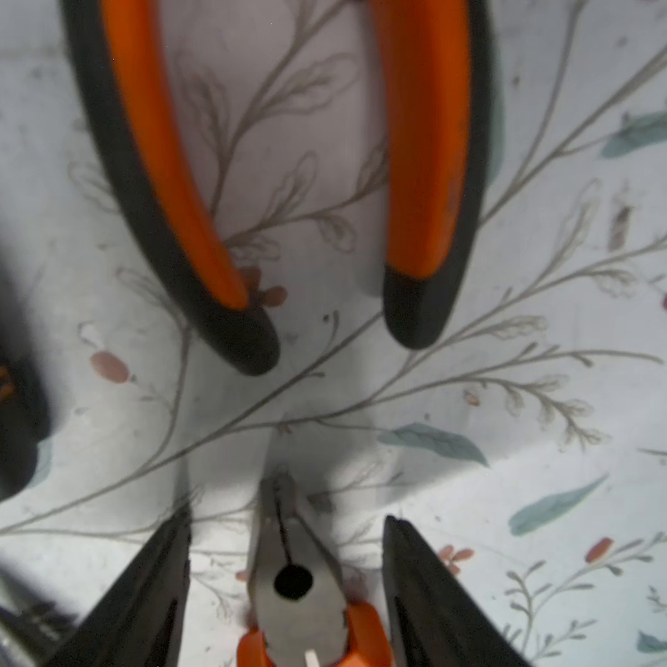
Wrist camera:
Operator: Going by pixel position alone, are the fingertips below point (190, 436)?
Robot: Yes.
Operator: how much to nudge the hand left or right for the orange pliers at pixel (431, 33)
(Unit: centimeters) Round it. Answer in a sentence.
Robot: The lateral offset of the orange pliers at pixel (431, 33) from the gripper fingertips is 2cm to the right.
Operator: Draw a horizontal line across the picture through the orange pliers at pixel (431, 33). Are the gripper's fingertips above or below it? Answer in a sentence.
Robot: In the picture, the gripper's fingertips are below the orange pliers at pixel (431, 33).
